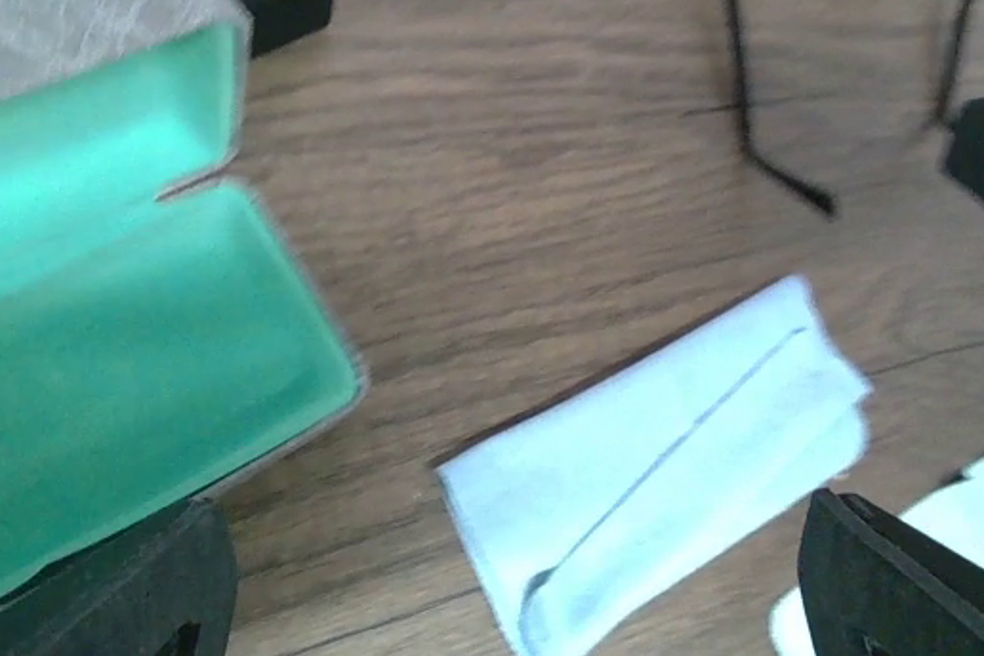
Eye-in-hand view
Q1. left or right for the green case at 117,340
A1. left

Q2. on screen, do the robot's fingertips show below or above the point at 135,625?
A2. above

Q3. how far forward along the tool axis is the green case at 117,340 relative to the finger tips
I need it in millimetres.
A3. 83

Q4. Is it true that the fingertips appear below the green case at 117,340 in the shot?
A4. yes

